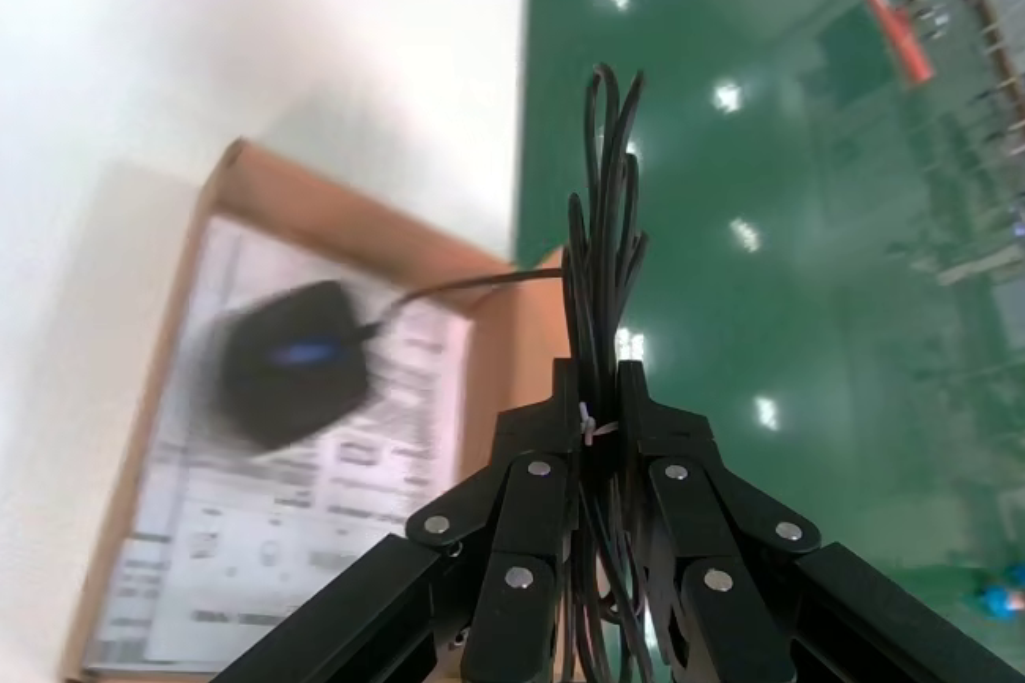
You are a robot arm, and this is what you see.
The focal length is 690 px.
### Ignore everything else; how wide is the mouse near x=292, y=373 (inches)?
about 3 in

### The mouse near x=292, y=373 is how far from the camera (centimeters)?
about 35 cm

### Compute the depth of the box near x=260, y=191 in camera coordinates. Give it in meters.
about 0.34 m

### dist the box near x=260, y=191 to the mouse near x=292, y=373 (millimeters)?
about 91 mm

